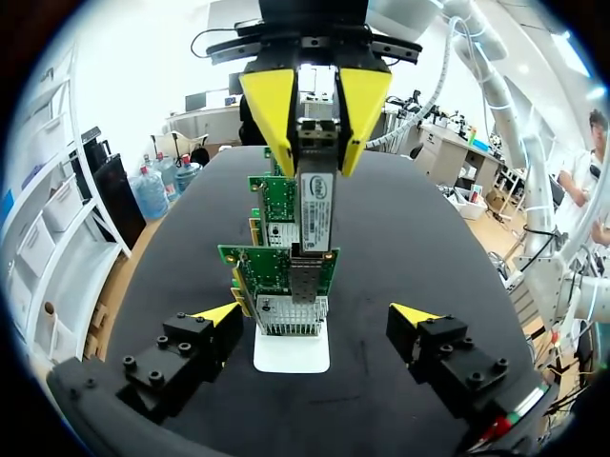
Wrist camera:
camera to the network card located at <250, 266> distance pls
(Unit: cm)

I'd say 11.2 cm.

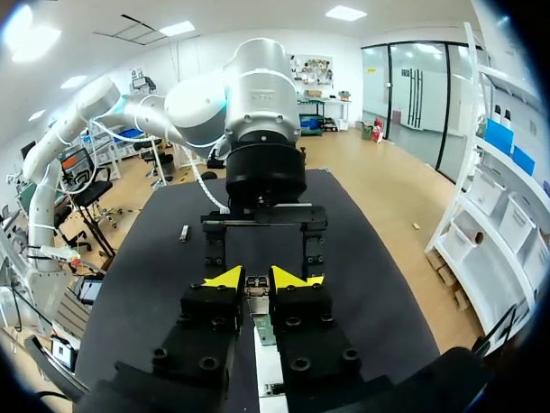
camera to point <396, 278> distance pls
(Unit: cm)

I'd say 30.6 cm.

